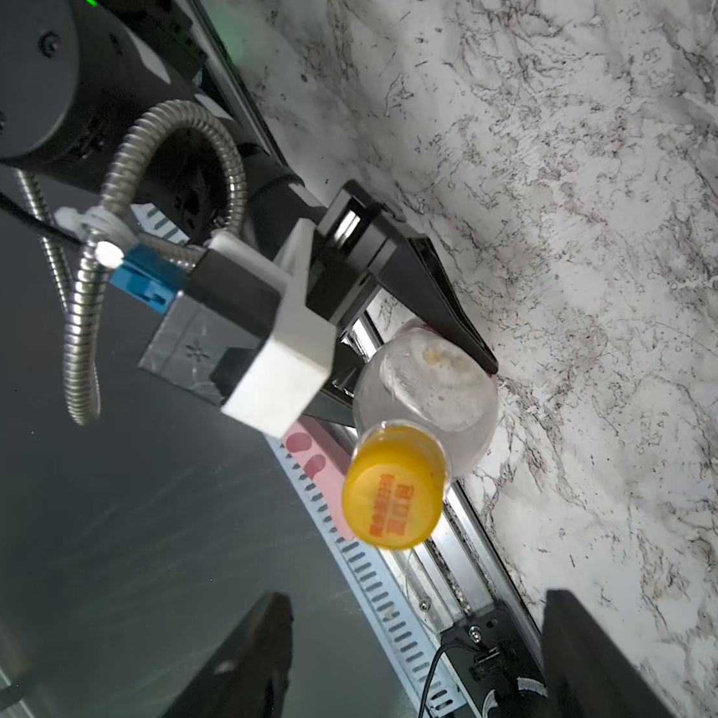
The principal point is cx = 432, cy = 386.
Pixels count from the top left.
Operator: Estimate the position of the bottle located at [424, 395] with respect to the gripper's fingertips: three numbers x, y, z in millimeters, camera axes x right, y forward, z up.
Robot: (0, 79, 43)
